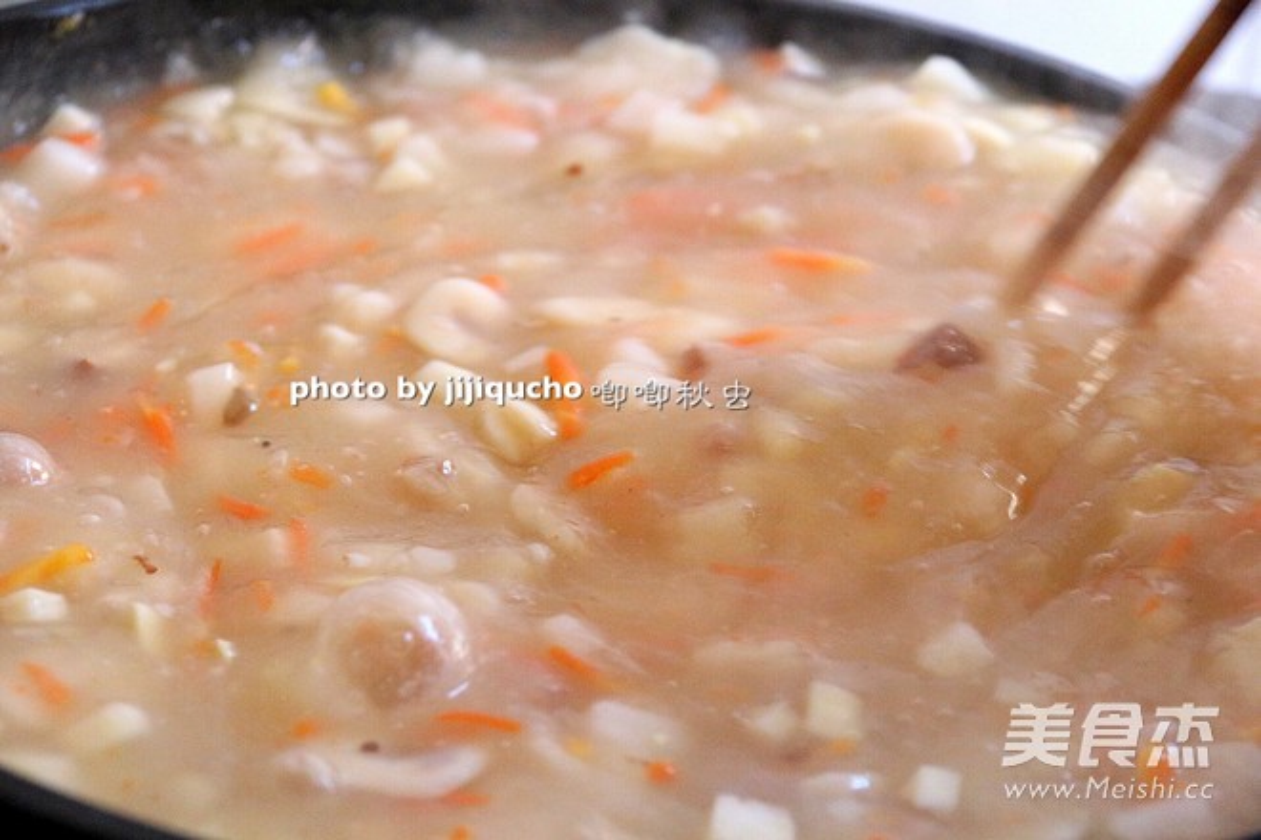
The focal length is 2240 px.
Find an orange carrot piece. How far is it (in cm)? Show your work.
Position in the image: (818, 260)
Endpoints: (767, 254), (870, 266)
Size in the image = √((870 − 767)² + (266 − 254)²) = 104 px
Physical size ≈ 1.9 cm
Distance from the camera = focal length × physical size ÷ size in the image = 2240 × 1.9 ÷ 104 = 40.9 cm
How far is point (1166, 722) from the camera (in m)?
0.315
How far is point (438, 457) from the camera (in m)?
0.357
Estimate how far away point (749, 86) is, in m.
0.476
